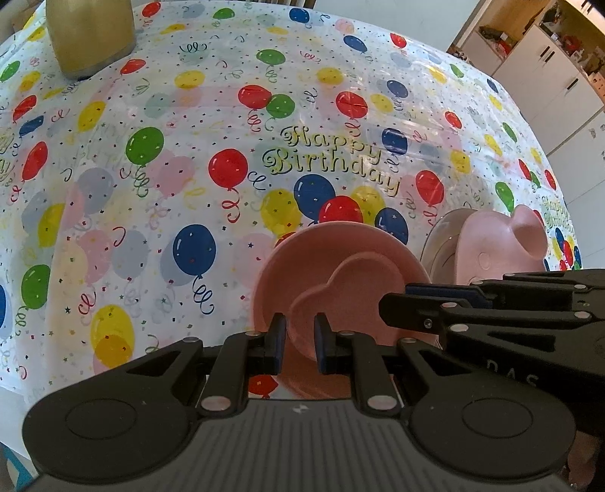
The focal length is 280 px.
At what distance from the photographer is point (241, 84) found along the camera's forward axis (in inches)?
12.46

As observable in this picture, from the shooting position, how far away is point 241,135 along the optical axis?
288 mm

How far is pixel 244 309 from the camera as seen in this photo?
0.232 m

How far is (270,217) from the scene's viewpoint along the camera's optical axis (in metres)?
0.264

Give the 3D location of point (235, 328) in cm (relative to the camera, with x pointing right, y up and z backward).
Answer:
(-5.3, -6.3, -22.5)

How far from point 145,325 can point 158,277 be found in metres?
0.043

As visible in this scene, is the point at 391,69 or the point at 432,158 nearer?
the point at 432,158

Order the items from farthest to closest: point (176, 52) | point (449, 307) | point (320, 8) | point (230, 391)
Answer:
point (320, 8) → point (176, 52) → point (449, 307) → point (230, 391)

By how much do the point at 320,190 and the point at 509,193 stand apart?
33.8 centimetres

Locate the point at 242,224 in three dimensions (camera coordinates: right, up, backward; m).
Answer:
(-0.052, 0.025, -0.256)

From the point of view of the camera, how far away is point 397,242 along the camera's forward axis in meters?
0.169

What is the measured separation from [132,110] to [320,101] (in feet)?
0.789

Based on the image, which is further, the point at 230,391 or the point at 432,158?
the point at 432,158

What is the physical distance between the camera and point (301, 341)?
0.153m

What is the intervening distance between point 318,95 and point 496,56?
9.300 feet

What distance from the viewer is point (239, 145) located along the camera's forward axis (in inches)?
11.13

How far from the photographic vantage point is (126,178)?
247 millimetres

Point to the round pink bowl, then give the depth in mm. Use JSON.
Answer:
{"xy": [314, 261], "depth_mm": 167}
